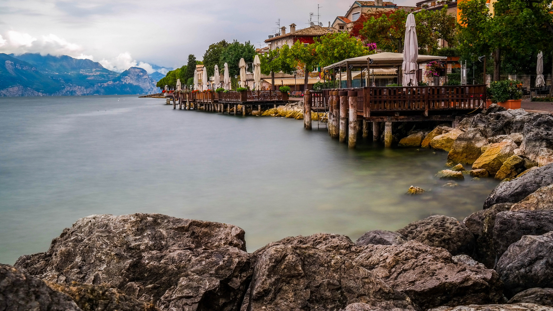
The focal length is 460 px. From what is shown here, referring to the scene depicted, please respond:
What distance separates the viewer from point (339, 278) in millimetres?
3568

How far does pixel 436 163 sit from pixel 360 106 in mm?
4295

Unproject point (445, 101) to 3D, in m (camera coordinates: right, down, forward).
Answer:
(6.45, -2.06, 17.67)

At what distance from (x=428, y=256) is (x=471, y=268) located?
1.29ft

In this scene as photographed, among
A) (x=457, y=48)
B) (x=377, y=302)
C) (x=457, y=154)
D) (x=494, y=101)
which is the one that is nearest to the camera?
(x=377, y=302)

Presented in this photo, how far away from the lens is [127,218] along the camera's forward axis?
178 inches

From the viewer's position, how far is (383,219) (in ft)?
31.4

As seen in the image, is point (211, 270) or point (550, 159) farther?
point (550, 159)

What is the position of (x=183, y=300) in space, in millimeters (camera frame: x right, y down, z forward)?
(-716, 1116, 3559)

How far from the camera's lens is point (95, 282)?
387 cm

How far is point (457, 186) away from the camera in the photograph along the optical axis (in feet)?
37.7

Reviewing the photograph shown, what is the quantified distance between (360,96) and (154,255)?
14735mm

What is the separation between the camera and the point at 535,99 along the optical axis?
2593 centimetres

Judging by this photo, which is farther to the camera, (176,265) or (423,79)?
(423,79)

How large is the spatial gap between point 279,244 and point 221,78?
6488cm

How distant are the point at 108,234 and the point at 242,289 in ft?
4.73

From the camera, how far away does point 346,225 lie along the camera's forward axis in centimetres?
933

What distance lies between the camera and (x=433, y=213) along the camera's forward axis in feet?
31.8

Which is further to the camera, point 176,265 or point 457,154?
point 457,154

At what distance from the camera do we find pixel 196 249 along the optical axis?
4277 millimetres

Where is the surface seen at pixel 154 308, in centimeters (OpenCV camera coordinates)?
(-81, 102, 308)

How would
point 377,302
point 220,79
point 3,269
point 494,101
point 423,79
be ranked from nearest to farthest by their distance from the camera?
point 3,269, point 377,302, point 494,101, point 423,79, point 220,79

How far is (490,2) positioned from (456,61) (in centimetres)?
620
